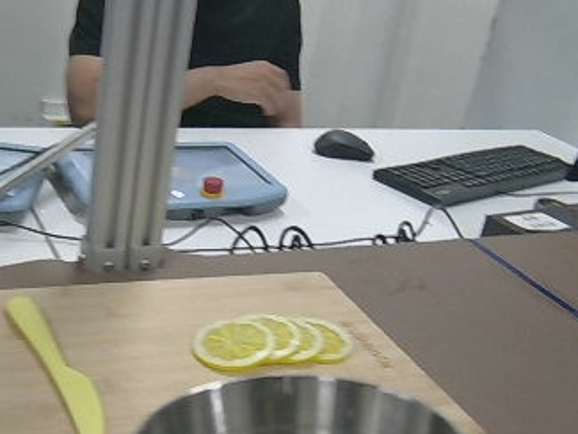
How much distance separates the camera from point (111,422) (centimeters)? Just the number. 48.5
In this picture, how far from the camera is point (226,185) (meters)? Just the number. 1.153
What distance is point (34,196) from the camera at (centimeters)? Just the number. 103.2
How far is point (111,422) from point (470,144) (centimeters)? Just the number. 129.4
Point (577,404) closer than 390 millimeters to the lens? No
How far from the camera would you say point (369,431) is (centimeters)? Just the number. 14.0
